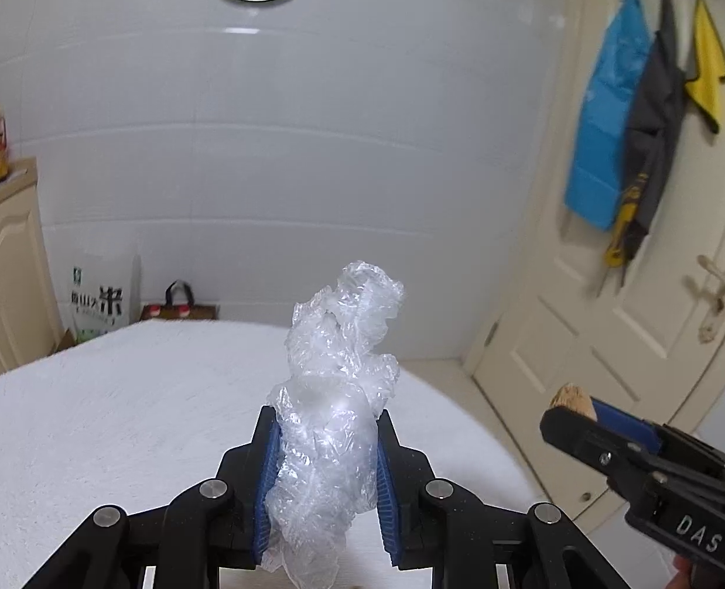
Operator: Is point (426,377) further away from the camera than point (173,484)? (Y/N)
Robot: Y
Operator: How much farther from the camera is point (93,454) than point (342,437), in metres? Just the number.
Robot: 0.095
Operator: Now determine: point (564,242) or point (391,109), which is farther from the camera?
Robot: point (564,242)
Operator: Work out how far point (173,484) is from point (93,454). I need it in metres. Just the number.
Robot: 0.070
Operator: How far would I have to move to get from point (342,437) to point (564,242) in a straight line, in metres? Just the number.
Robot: 1.242
